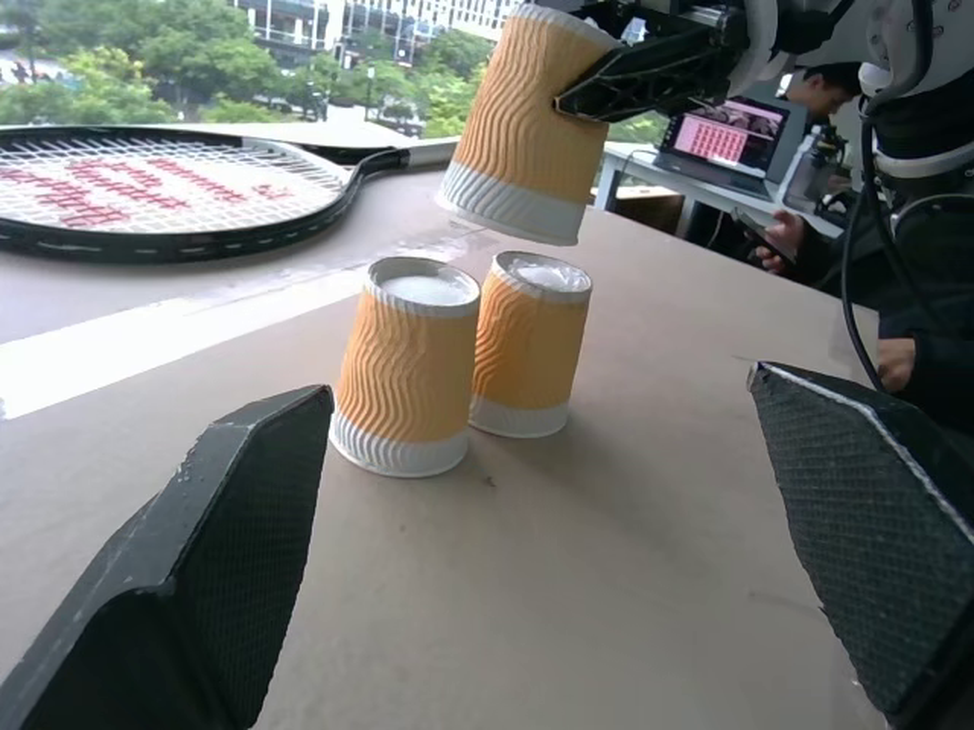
The real width of the standing cups @ (404, 367) is roughly 5.9 cm.
The physical length of the standing cups @ (404, 367) comes to roughly 10.2 cm.
